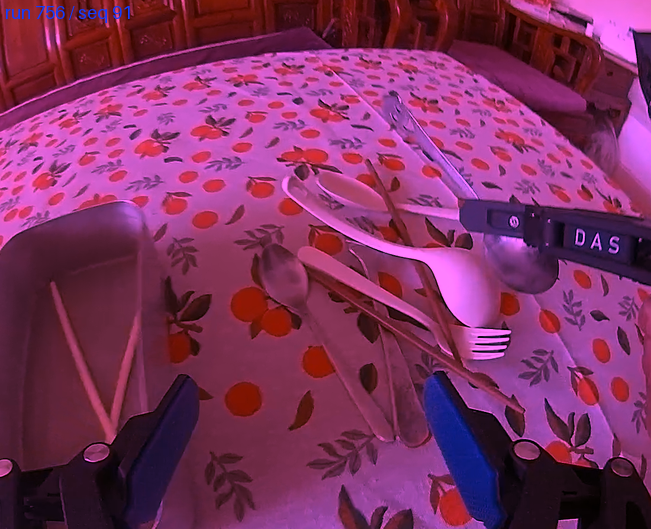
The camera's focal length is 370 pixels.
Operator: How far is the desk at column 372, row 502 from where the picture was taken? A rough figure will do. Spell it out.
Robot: fifteen centimetres
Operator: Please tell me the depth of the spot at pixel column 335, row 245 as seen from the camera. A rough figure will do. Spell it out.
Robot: twenty-seven centimetres
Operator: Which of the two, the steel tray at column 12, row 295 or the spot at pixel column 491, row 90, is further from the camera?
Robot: the spot at pixel column 491, row 90
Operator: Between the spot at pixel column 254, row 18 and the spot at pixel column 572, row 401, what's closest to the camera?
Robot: the spot at pixel column 572, row 401
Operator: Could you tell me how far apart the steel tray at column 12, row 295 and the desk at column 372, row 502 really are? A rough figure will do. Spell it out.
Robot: twenty-seven centimetres
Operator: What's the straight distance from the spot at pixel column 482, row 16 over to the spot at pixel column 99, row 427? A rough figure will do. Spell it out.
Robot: one hundred seventy-two centimetres
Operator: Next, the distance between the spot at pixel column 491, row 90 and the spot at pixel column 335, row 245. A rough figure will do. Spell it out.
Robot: forty-nine centimetres
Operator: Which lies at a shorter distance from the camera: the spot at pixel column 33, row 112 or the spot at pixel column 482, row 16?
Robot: the spot at pixel column 33, row 112
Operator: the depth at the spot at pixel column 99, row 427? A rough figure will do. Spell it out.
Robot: seventeen centimetres
